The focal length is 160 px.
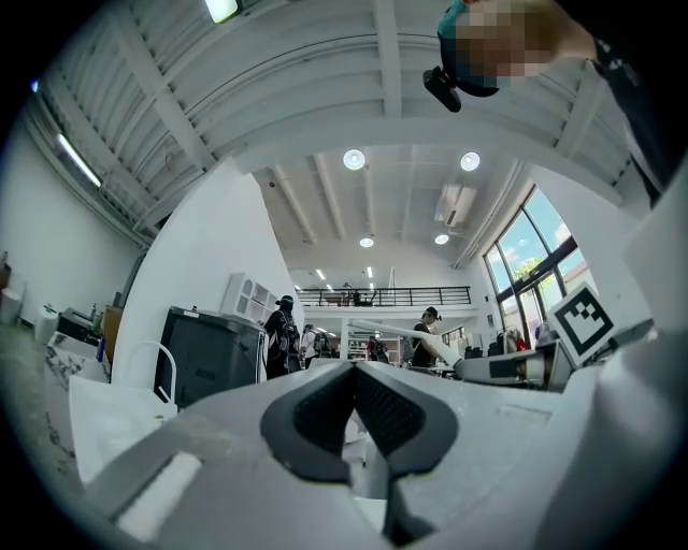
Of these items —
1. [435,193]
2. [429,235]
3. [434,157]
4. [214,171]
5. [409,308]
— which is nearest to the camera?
[214,171]

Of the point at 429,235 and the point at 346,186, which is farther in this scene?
the point at 429,235

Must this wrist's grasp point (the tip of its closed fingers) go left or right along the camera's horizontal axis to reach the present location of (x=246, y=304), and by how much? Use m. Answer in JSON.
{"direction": "left", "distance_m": 1.521}

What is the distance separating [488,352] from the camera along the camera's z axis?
338.4 cm

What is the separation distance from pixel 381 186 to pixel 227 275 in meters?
4.971

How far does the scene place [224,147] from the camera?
1.158 metres

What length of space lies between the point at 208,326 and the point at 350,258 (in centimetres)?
638.3

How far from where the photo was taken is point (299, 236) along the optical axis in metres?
7.236

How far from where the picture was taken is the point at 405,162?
3.869 metres

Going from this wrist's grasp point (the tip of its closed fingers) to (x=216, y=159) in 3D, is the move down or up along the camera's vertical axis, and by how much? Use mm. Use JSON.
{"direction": "up", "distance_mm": 1390}

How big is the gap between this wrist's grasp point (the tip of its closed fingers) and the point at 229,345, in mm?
963

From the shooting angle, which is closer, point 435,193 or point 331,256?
point 435,193

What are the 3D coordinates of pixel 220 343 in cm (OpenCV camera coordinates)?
(-69.9, 35.0, 71.6)

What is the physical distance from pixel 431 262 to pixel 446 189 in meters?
3.269

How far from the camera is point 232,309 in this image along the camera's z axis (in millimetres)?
1905

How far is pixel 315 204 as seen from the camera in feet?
19.154

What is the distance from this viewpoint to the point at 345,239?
23.963 feet

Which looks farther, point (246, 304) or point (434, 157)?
point (434, 157)

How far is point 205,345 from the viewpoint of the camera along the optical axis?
26.76 inches

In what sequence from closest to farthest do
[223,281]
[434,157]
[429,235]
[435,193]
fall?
1. [223,281]
2. [434,157]
3. [435,193]
4. [429,235]

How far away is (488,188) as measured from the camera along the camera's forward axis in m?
3.548

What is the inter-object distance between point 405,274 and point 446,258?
6.783ft

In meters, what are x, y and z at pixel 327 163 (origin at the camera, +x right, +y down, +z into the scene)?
(-0.668, -3.574, 4.358)

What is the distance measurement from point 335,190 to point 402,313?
503.6cm

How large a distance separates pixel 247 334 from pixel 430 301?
20.543 feet

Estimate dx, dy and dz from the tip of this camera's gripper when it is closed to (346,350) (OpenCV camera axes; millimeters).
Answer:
(-91, 2493, 5373)

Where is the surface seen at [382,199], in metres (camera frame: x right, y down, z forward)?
(1.160, -2.813, 5.277)
